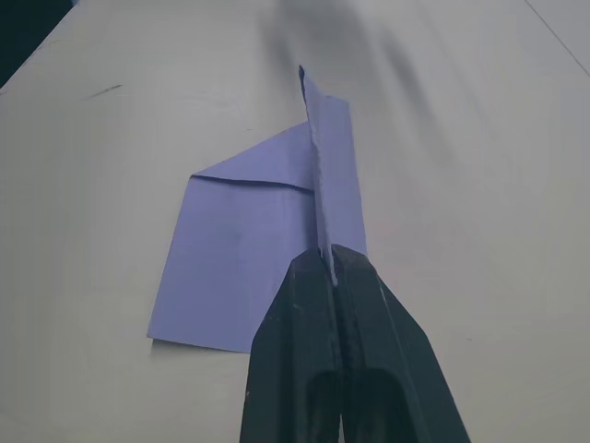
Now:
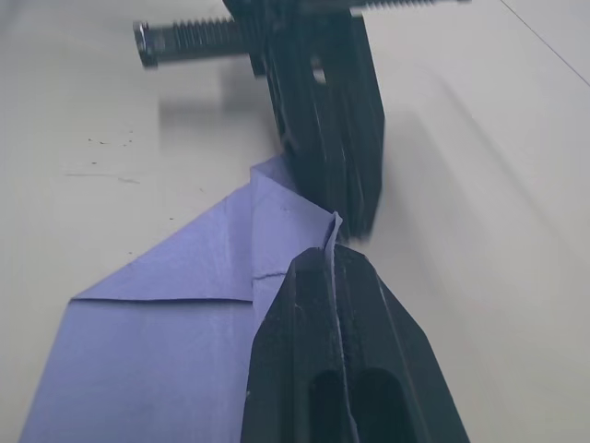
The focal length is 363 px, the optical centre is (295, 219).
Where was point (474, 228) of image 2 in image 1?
[449, 165]
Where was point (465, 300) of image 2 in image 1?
[429, 206]
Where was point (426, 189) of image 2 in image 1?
[415, 133]
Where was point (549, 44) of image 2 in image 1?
[560, 48]
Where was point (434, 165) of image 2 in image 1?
[427, 120]
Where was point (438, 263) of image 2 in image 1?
[413, 180]
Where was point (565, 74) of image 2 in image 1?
[568, 73]
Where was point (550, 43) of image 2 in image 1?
[561, 48]
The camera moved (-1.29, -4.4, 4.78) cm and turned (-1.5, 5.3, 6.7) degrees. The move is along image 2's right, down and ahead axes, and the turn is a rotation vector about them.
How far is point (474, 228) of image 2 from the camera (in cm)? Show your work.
Same point in image 1: (449, 165)
Lens distortion: small
With the camera's turn undone = (449, 165) rotated by (1.5, -5.3, -6.7) degrees = (404, 142)
Disparity in y = 142 − 228 = -86 px
Pixels from centre = 142 − 219 = -77 px
Depth = (focal length × move down − pixels from centre × move ahead) / disparity = (363 × (-4.4) − (-77) × 4.78) / (-86) = (-1597.2 − (-368.06)) / (-86) = -1229.14 / (-86) = 14.3 cm
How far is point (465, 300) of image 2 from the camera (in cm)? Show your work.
Same point in image 1: (429, 206)
Lens distortion: small
With the camera's turn undone = (429, 206) rotated by (1.5, -5.3, -6.7) degrees = (389, 184)
Disparity in y = 184 − 300 = -116 px
Pixels from centre = 184 − 219 = -35 px
Depth = (focal length × move down − pixels from centre × move ahead) / disparity = (363 × (-4.4) − (-35) × 4.78) / (-116) = (-1597.2 − (-167.3)) / (-116) = -1429.9 / (-116) = 12.3 cm
